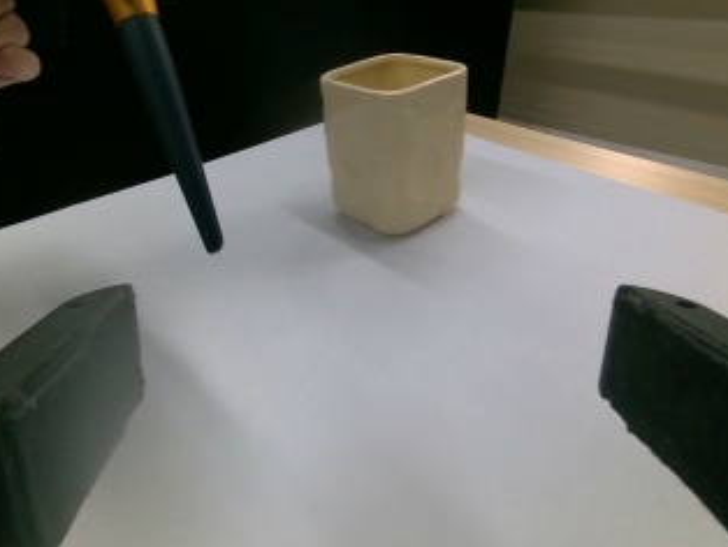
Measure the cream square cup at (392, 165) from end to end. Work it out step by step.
True span: about 13.8 cm
Edge pixels: (392, 54), (392, 232)
Apparent span = 232 - 54 = 178 px
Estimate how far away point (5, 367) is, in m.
0.064
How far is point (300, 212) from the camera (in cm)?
42.2
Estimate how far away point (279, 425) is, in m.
0.245
